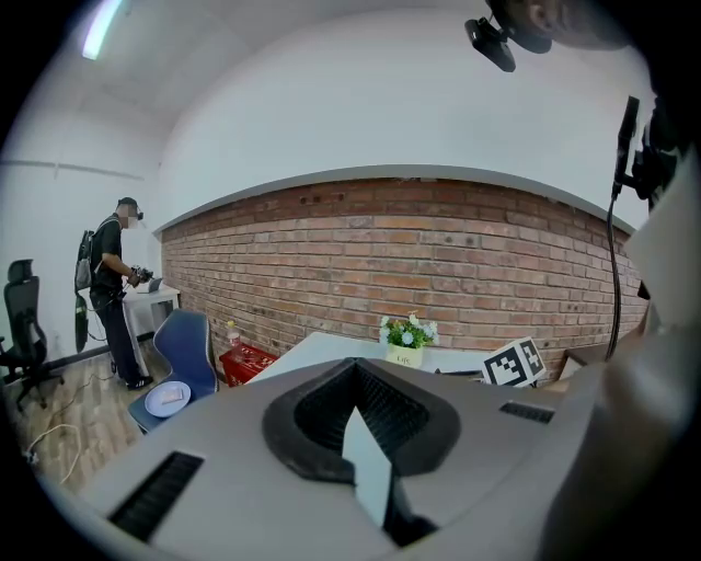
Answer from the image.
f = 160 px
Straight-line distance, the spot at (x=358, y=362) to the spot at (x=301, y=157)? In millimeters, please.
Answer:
Around 732 millimeters.
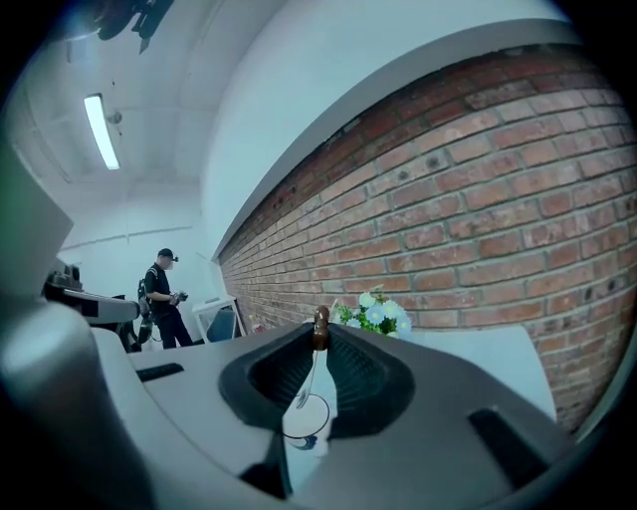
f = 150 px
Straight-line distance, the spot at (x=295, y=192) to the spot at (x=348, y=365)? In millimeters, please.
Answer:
Around 694 millimeters.
